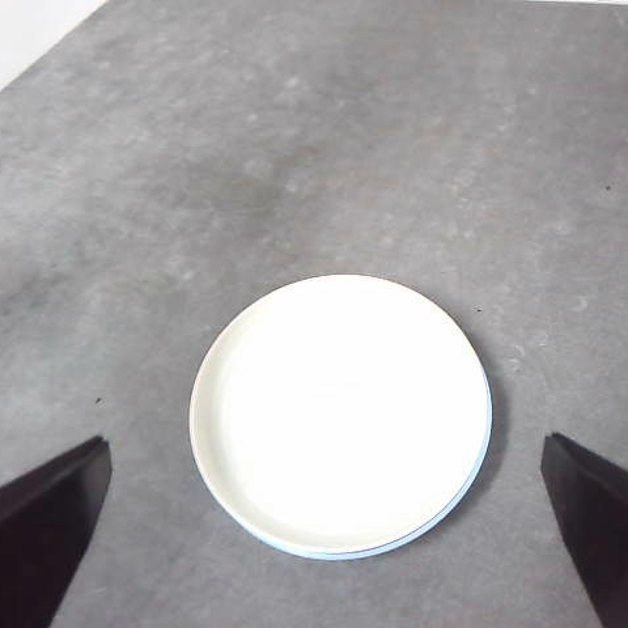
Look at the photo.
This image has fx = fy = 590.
Prompt: Wider than 0.1 metres? I mean the white plate. Yes or no?
Response: yes

Prompt: How far is the white plate from me, looking through this camera in metres?
Response: 0.425 metres

